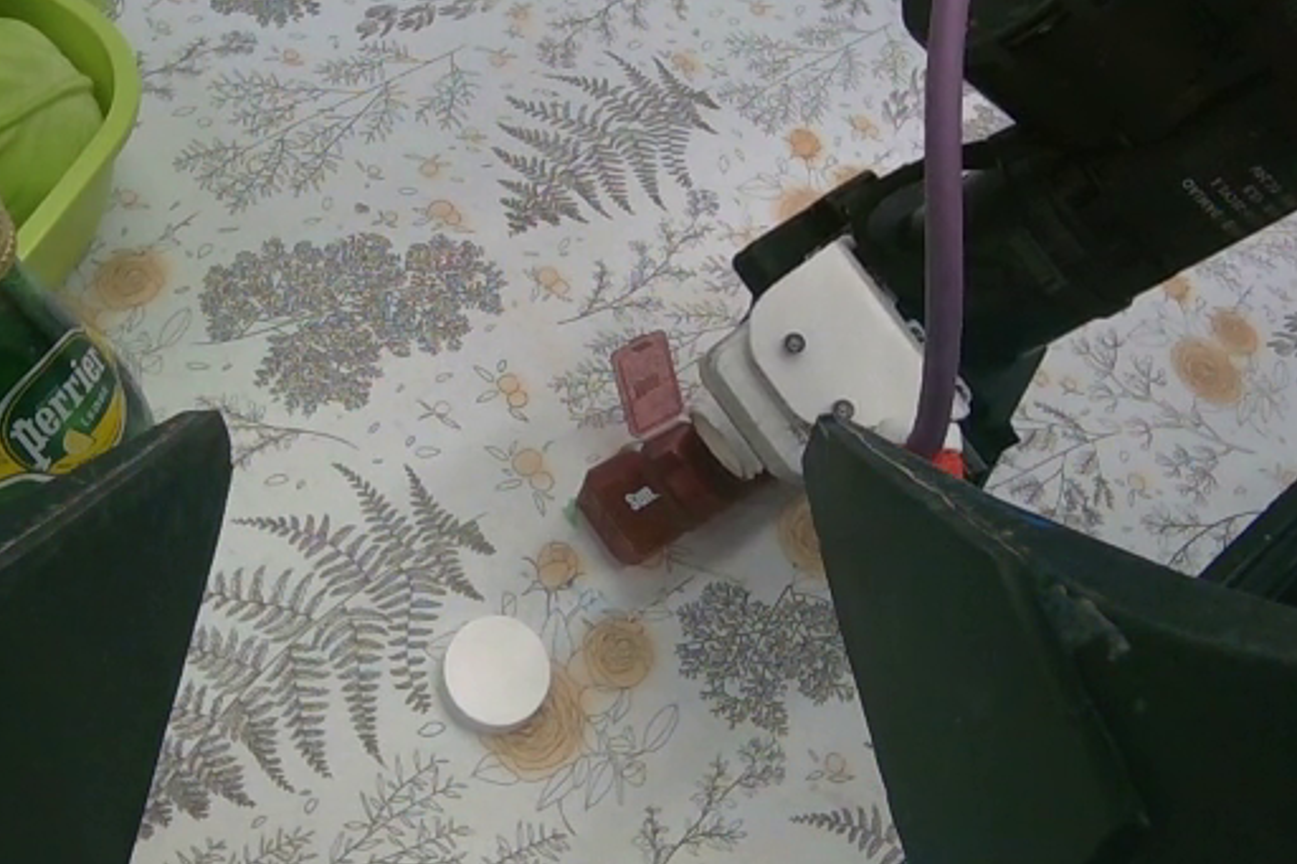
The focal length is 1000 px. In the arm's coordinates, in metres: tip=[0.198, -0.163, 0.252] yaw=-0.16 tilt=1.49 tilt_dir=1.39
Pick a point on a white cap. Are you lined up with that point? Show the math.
White cap: at (500, 667)
Where the gripper would land, going straight down: (367, 757)
Error right in the image ≈ 0.043 m
Error up in the image ≈ 0.029 m
Image right, in the arm's axes = (cos(yaw), sin(yaw)) = (cos(-0.16), sin(-0.16)) = (0.987, -0.159)
Image up, in the arm's axes = (-sin(yaw), cos(yaw)) = (0.159, 0.987)
Move = error right * image right + error up * image up = 0.043 * (0.987, -0.159) + 0.029 * (0.159, 0.987) = (0.047, 0.022) m
Goal = tip + move = (0.198, -0.163) + (0.047, 0.022) = (0.245, -0.141) m
Length of the move = sqrt(0.047^2 + 0.022^2) = 0.052 m
Lined up (within 0.02 m)? 0.052 >= 0.02, so no
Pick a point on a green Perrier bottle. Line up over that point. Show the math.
Green Perrier bottle: at (16, 393)
Where the gripper would land, going straight down: (367, 757)
Error right in the image ≈ -0.103 m
Error up in the image ≈ 0.051 m
Image right, in the arm's axes = (cos(yaw), sin(yaw)) = (cos(-0.16), sin(-0.16)) = (0.987, -0.159)
Image up, in the arm's axes = (-sin(yaw), cos(yaw)) = (0.159, 0.987)
Move = error right * image right + error up * image up = -0.103 * (0.987, -0.159) + 0.051 * (0.159, 0.987) = (-0.094, 0.067) m
Goal = tip + move = (0.198, -0.163) + (-0.094, 0.067) = (0.104, -0.096) m
Length of the move = sqrt((-0.094)^2 + 0.067^2) = 0.115 m
Lined up before moving (within 0.02 m)? 0.115 >= 0.02, so no
